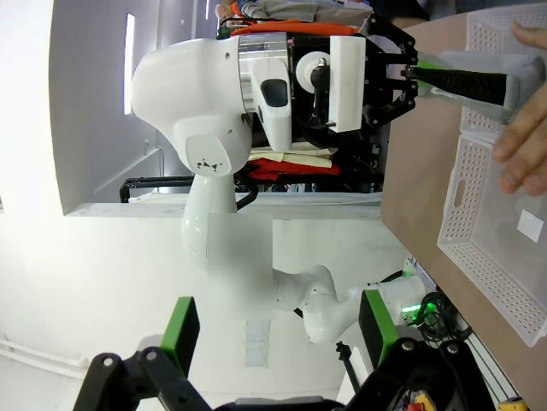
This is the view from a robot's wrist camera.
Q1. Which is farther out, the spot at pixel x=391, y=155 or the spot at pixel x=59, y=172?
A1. the spot at pixel x=59, y=172

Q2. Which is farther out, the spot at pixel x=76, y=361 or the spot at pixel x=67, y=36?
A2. the spot at pixel x=76, y=361

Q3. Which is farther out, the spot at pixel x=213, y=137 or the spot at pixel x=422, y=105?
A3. the spot at pixel x=422, y=105

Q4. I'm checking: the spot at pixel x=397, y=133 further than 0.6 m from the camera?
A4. yep

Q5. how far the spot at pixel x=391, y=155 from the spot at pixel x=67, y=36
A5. 2.231 m

